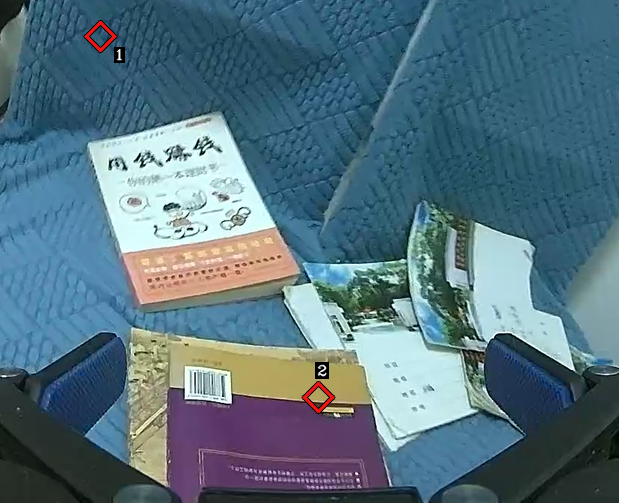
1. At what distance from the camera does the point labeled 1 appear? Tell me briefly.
Along the camera's viewing axis, the point labeled 1 is 47.6 cm out.
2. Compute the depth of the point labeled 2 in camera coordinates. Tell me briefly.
Measured from the camera, the point labeled 2 is 45.7 cm away.
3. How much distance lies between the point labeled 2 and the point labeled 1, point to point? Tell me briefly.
Measured point to point, the point labeled 2 and the point labeled 1 are 38.1 cm apart.
